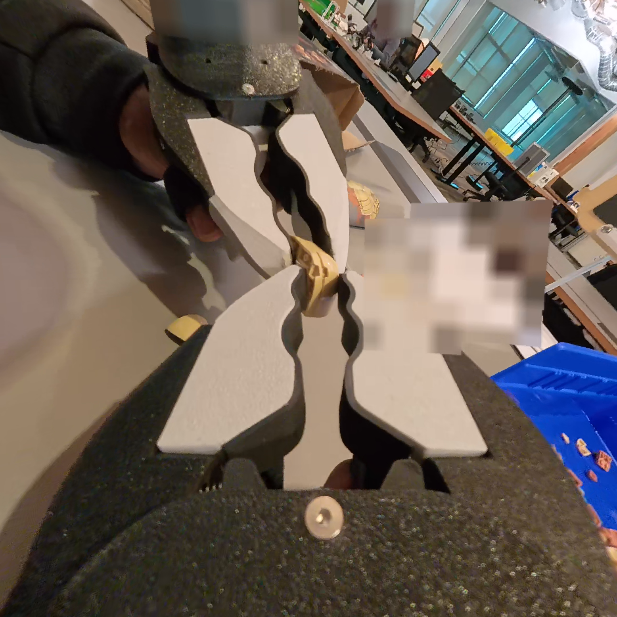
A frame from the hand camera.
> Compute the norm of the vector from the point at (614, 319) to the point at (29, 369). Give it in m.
It comes to 2.274 metres.
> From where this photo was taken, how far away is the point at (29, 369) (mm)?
The camera is 146 millimetres from the point at (29, 369).
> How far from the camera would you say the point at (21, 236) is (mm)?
177 millimetres from the camera.
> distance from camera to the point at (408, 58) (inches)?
Approximately 127.7 inches.
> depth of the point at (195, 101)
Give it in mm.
Its depth is about 151 millimetres.
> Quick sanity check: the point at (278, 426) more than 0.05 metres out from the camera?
yes
